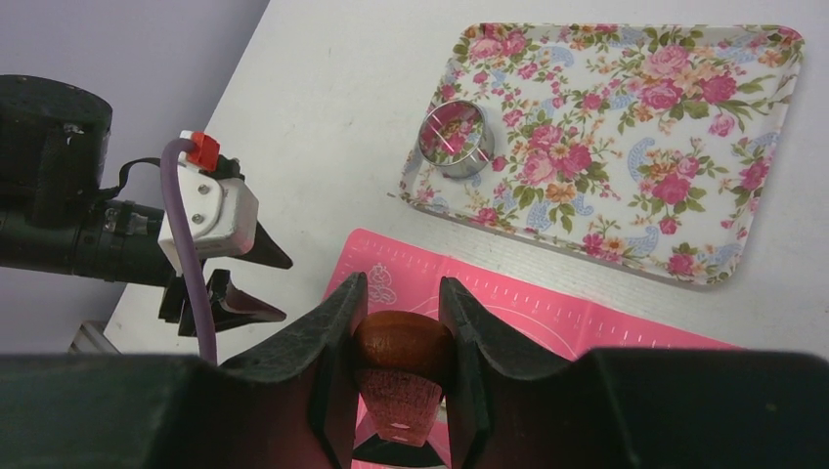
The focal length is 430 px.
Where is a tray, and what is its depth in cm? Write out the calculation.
Position in the image: (634, 109)
Endpoints: (444, 74), (769, 165)
Size in the image = √((769 − 444)² + (165 − 74)²) = 337 px
True size ≈ 29.8 cm
Distance from the camera = focal length × true size ÷ size in the image = 430 × 29.8 ÷ 337 = 38.0 cm
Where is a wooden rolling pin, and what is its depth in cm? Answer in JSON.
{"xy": [404, 349], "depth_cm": 10.0}
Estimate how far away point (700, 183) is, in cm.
32.5
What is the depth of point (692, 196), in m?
0.325
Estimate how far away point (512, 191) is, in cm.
39.4
